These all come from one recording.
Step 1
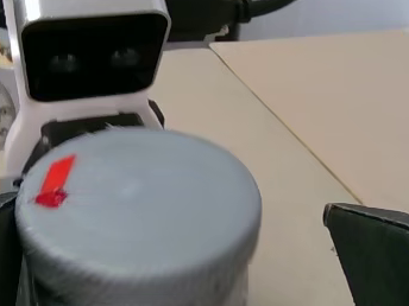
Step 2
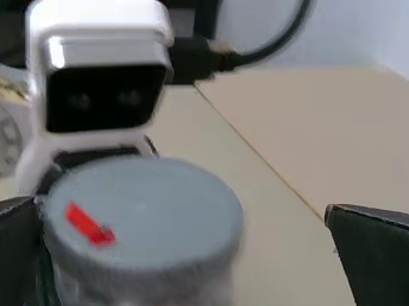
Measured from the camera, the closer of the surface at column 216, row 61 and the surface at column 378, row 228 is the surface at column 378, row 228.
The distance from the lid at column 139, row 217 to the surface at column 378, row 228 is 4.7 centimetres.
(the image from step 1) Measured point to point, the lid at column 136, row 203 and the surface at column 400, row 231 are 4.4 centimetres apart.
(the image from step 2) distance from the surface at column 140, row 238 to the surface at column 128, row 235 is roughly 0.3 centimetres
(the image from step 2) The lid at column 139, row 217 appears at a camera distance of 10.1 centimetres.
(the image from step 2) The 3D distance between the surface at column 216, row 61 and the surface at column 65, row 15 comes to 6.2 centimetres.
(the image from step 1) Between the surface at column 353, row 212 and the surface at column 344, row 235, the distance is 0.7 centimetres.
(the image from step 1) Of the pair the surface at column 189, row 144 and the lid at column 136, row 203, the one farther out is the surface at column 189, row 144.
